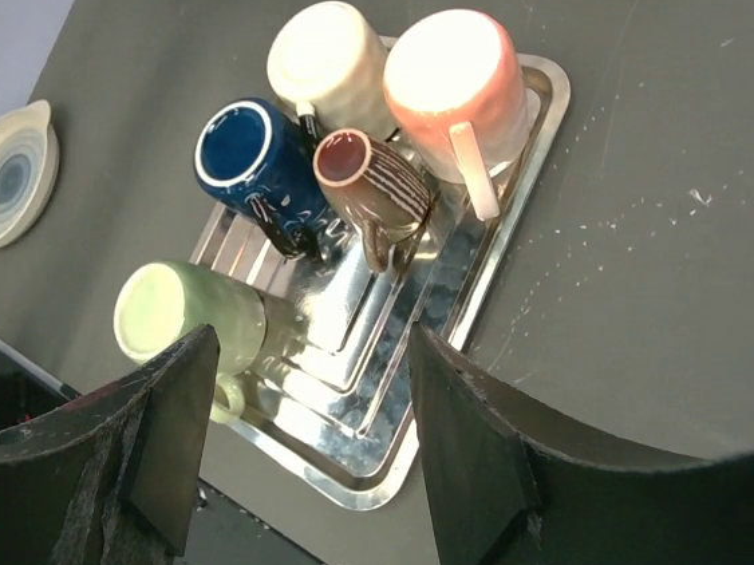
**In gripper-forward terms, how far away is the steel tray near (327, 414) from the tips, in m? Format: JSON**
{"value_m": 0.086}

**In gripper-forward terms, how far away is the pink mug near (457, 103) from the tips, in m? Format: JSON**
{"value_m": 0.191}

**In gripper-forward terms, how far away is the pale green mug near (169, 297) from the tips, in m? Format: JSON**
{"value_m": 0.143}

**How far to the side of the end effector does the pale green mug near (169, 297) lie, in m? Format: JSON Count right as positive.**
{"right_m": -0.107}

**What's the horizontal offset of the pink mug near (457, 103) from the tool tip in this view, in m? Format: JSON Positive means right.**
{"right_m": 0.082}

